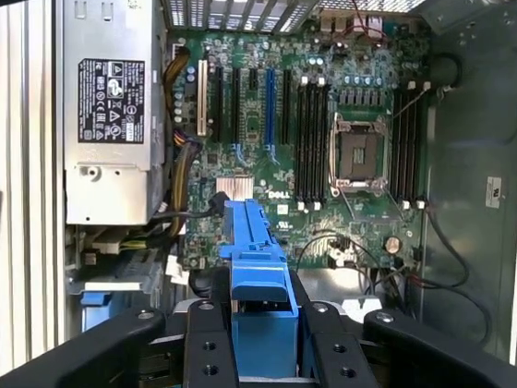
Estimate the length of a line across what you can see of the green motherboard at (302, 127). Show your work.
Physical span ≈ 28.9 cm
Edge pixels: (299, 35), (308, 267)
Apparent span = √((308 − 299)² + (267 − 35)²) = 232 px
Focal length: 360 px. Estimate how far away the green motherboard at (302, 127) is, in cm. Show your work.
Distance from the camera = focal length × physical span ÷ apparent span = 360 × 28.9 ÷ 232 = 44.8 cm
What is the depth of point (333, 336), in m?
0.091
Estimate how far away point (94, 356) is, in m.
0.083
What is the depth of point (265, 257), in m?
0.131
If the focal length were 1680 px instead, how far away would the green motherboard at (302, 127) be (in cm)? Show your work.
Distance from the camera = focal length × physical span ÷ apparent span = 1680 × 28.9 ÷ 232 = 209.3 cm
